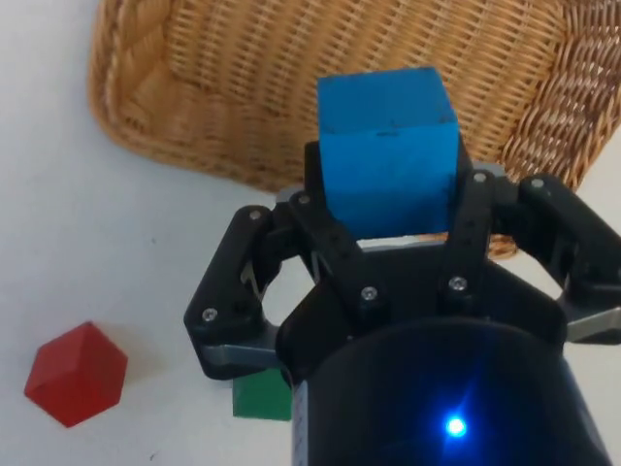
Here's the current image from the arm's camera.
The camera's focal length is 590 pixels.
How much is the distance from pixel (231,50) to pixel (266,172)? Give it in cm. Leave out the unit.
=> 7.6
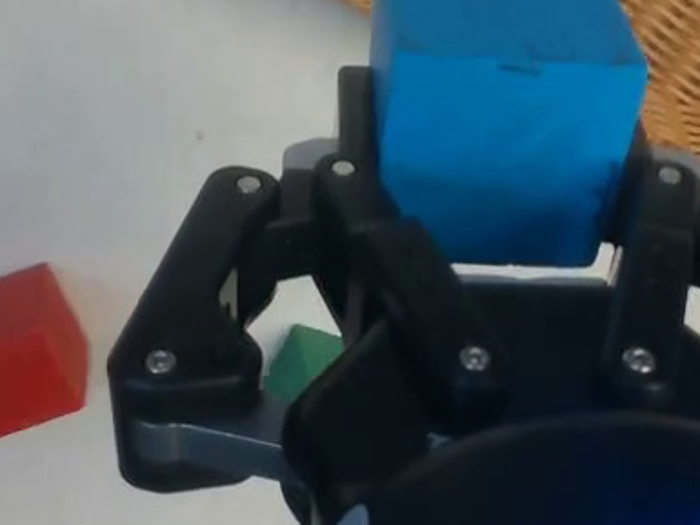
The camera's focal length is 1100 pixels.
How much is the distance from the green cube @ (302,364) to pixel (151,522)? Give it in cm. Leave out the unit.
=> 15.1
